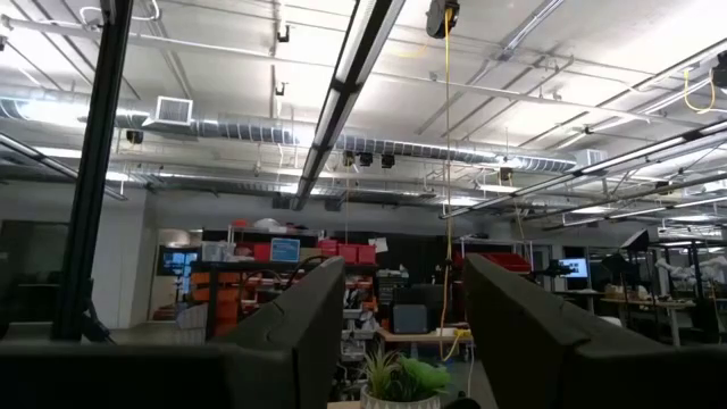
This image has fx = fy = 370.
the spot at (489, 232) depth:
5083 mm
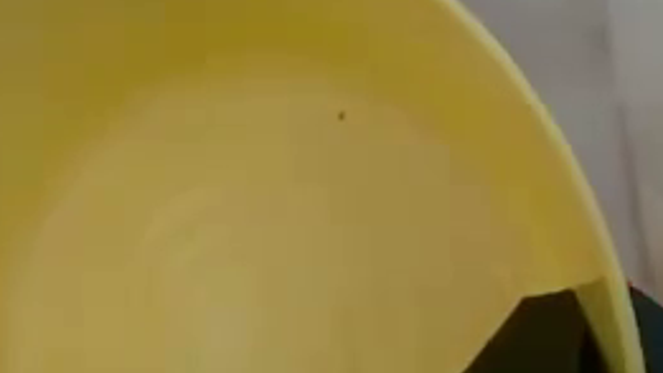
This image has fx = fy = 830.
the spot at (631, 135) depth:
302 mm
